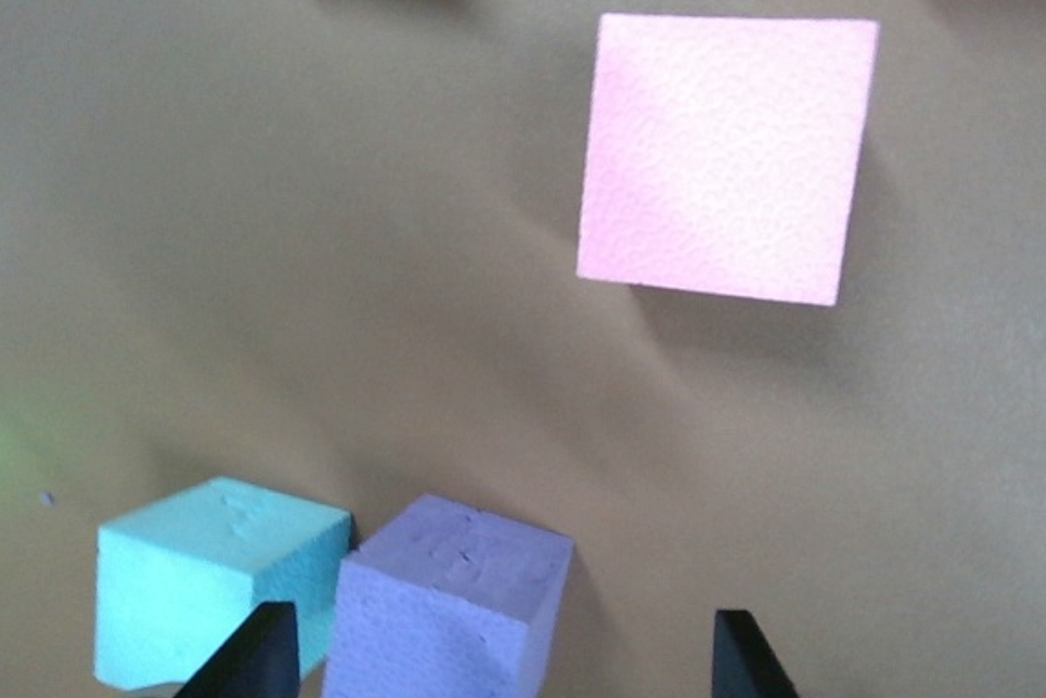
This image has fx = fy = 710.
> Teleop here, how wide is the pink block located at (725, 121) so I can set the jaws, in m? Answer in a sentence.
The real-world width of the pink block located at (725, 121) is close to 0.058 m.
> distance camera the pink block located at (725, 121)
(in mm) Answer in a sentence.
The camera sees the pink block located at (725, 121) at a depth of 155 mm.
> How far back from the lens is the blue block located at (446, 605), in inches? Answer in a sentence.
The blue block located at (446, 605) has a depth from the camera of 7.8 in.
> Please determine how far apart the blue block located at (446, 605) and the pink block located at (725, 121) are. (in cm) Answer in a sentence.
The distance separating the blue block located at (446, 605) and the pink block located at (725, 121) is roughly 14.5 cm.
